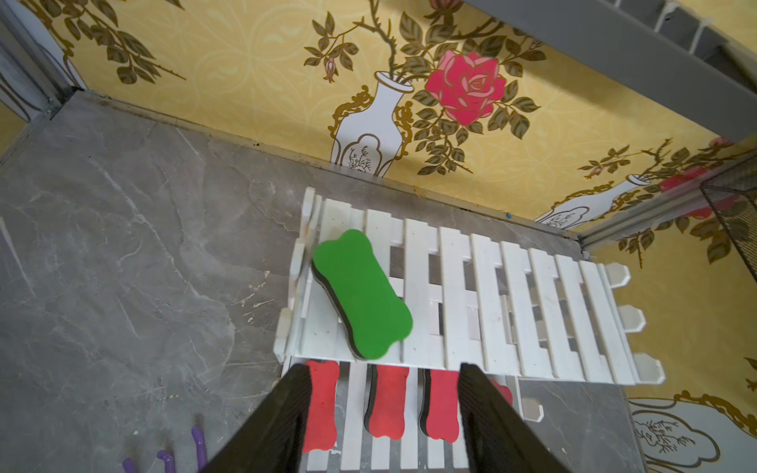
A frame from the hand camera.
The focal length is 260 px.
How wide does the green eraser measure in cm? 3.5 cm.
what length is the green eraser
(in cm) 6.7 cm.
